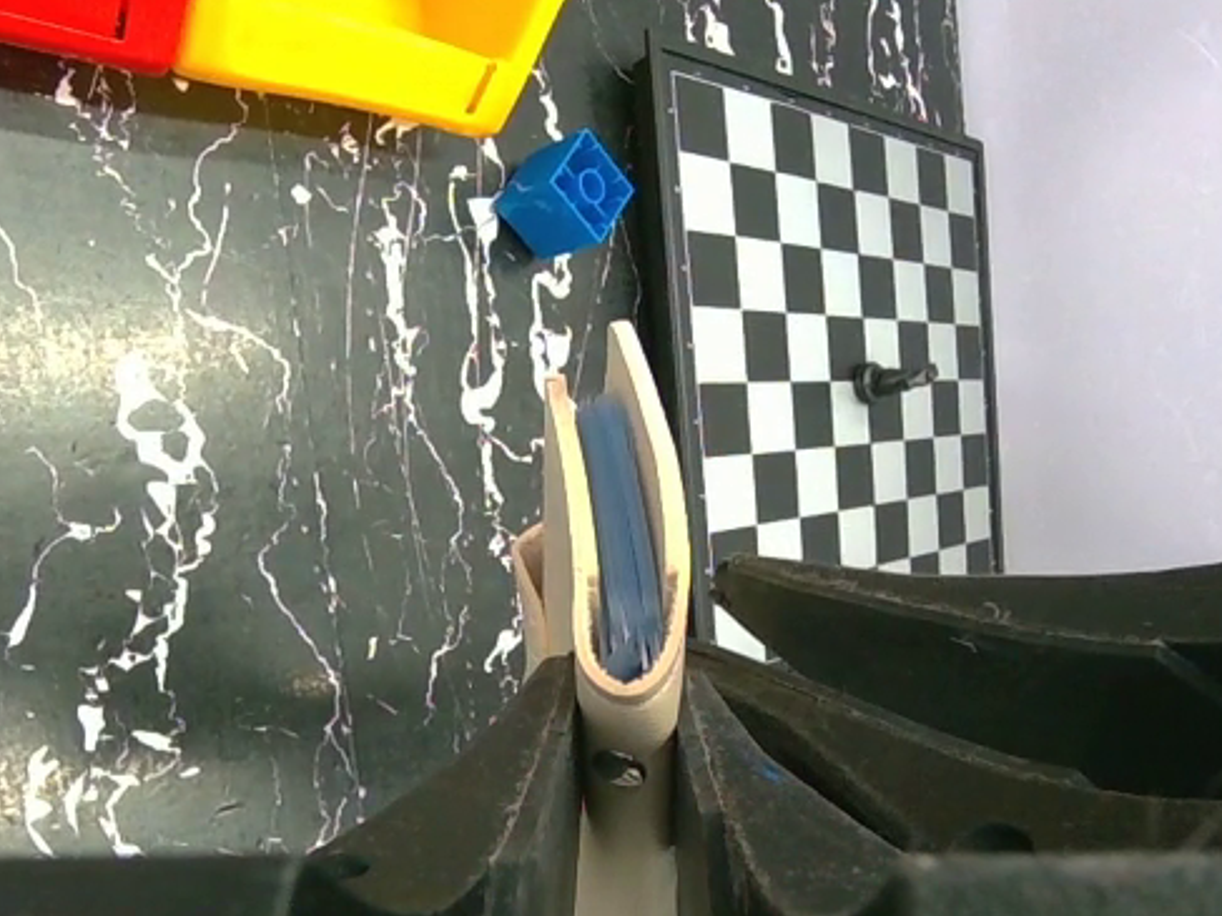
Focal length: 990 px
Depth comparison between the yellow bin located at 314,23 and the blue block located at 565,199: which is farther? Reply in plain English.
Ranking the yellow bin located at 314,23 and the blue block located at 565,199 by depth, the farther comes out as the blue block.

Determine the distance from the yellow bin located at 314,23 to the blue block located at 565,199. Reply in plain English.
The direct distance between the yellow bin located at 314,23 and the blue block located at 565,199 works out to 109 mm.

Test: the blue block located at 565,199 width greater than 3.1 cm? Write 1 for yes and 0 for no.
1

